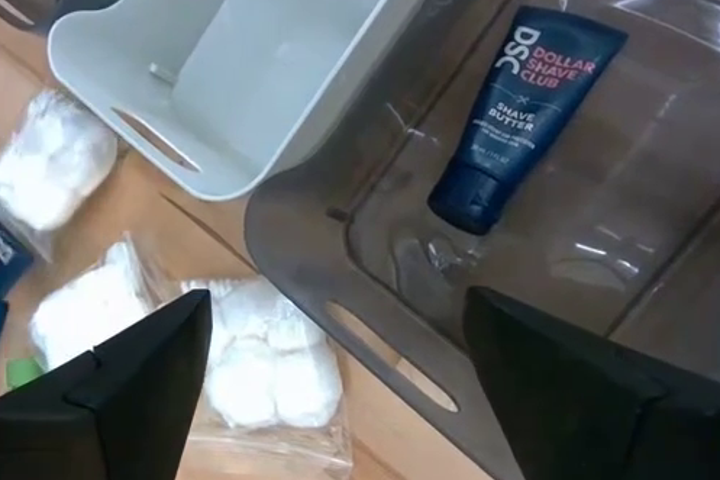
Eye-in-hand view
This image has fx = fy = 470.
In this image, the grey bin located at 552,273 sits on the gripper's right.
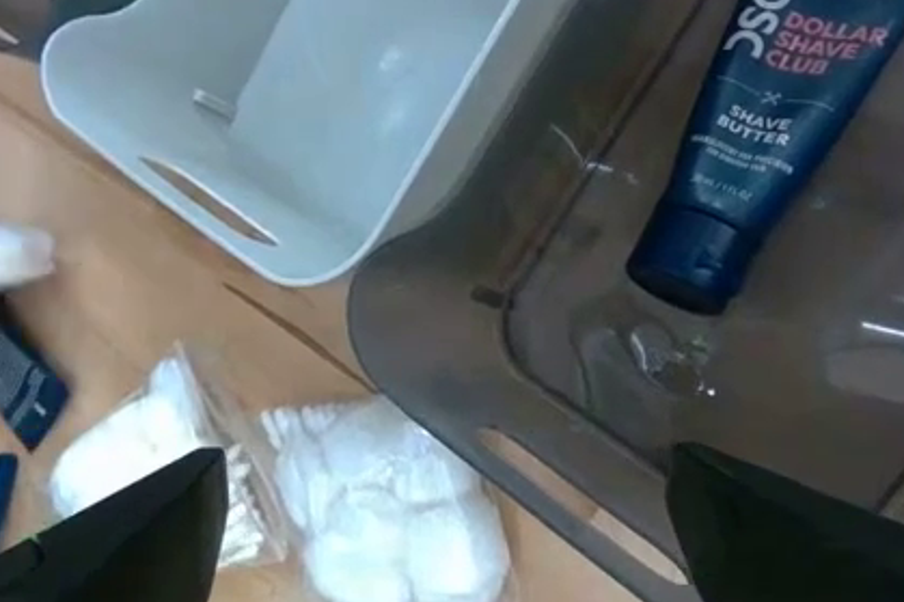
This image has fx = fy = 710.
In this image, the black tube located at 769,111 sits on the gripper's right.
